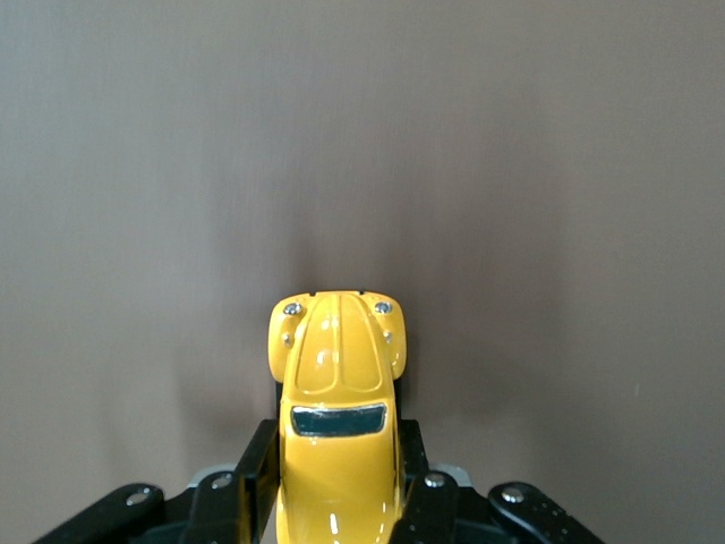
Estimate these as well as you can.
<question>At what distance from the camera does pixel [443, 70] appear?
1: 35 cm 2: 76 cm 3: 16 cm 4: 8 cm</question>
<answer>3</answer>
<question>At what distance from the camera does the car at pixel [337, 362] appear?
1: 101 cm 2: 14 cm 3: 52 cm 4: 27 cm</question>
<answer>2</answer>
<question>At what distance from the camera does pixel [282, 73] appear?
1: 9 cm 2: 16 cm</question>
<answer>2</answer>
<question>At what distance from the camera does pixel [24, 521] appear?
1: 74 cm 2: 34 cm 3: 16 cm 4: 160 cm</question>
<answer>3</answer>
